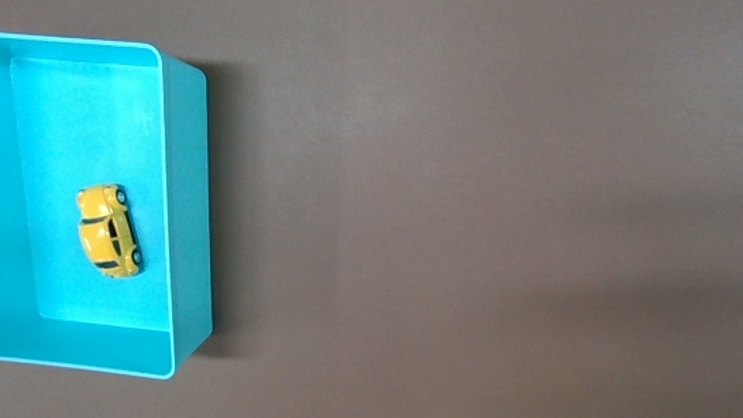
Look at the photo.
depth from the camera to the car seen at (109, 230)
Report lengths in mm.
594
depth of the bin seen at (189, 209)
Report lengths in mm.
561
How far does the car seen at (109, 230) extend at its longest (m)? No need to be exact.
0.10
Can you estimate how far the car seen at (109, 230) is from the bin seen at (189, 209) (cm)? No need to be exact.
11
